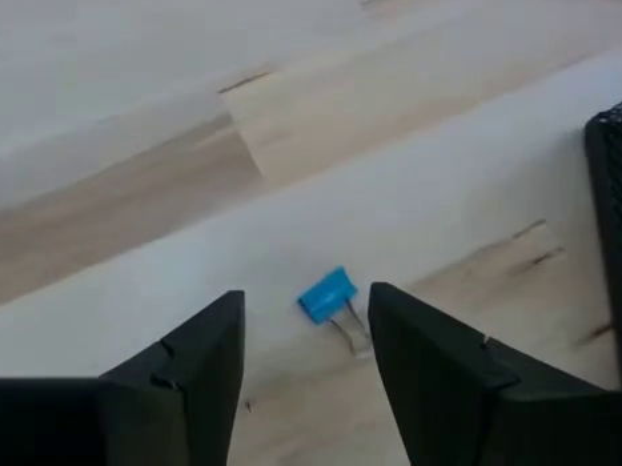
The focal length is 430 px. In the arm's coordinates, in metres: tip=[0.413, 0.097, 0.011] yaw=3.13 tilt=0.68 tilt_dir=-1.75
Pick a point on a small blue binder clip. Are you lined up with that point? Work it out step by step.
Small blue binder clip: at (329, 294)
Where the gripper would land if lowered vertically: (300, 313)
Gap right in the image ≈ 0.009 m
Gap up in the image ≈ 0.005 m
Image right, in the arm's axes = (cos(yaw), sin(yaw)) = (cos(3.13), sin(3.13)) = (-1.000, 0.012)
Image up, in the arm's axes = (-sin(yaw), cos(yaw)) = (-0.012, -1.000)
Move = gap right × image right + gap up × image up = 0.009 × (-1.000, 0.012) + 0.005 × (-0.012, -1.000) = (-0.009, -0.005) m
New position = tip + move = (0.413, 0.097) + (-0.009, -0.005) = (0.404, 0.092) m
Distance to move = √((-0.009)² + (-0.005)²) = 0.010 m
Lined up (within 0.02 m)? 0.010 < 0.02, so yes
